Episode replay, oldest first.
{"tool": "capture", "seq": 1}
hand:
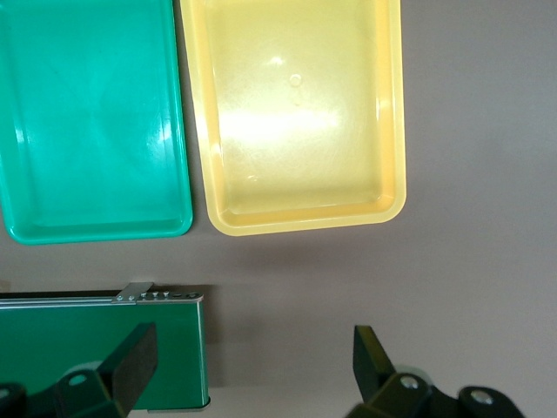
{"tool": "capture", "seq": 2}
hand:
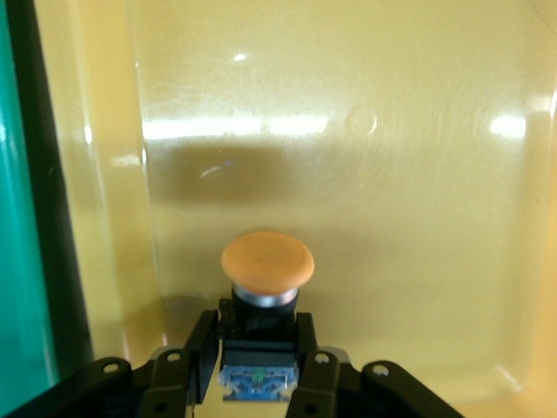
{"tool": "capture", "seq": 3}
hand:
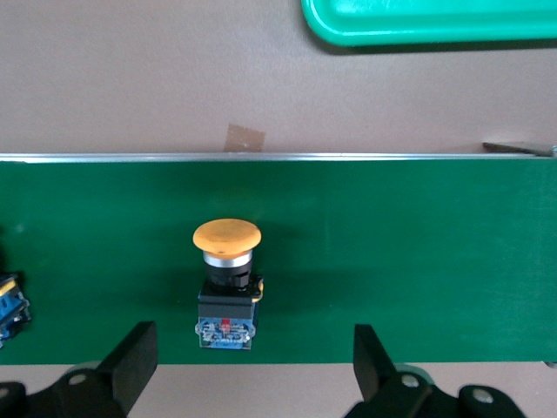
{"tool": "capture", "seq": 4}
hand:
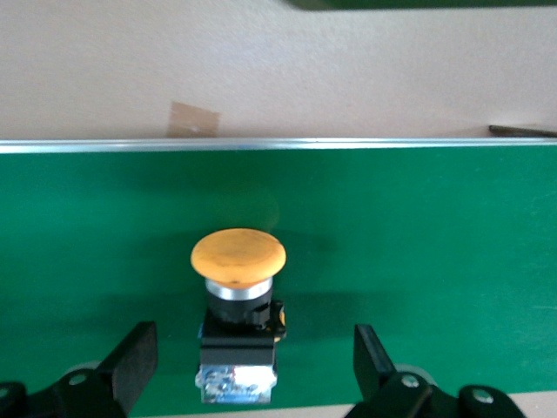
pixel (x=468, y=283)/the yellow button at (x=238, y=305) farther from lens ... pixel (x=468, y=283)
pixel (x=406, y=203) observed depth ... 15 cm
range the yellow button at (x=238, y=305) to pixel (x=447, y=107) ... 18 cm
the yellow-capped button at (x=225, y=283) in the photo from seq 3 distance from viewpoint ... 19 cm
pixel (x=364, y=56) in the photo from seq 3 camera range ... 25 cm
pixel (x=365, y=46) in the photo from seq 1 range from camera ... 44 cm
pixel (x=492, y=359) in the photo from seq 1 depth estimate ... 52 cm
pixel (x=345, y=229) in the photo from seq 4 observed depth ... 16 cm
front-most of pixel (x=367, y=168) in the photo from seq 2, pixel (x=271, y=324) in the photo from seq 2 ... pixel (x=271, y=324) in the photo from seq 2
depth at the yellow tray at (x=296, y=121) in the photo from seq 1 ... 45 cm
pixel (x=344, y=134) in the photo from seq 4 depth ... 21 cm
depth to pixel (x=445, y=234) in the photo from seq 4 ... 16 cm
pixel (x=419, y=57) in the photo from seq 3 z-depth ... 25 cm
